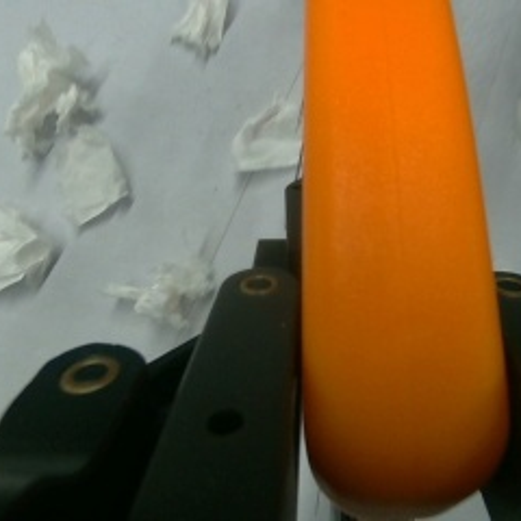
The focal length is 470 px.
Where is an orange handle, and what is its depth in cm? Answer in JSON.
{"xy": [404, 357], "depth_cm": 6.6}
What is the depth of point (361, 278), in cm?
7.0
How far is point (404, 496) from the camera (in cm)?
6.3
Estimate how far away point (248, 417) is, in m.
0.06
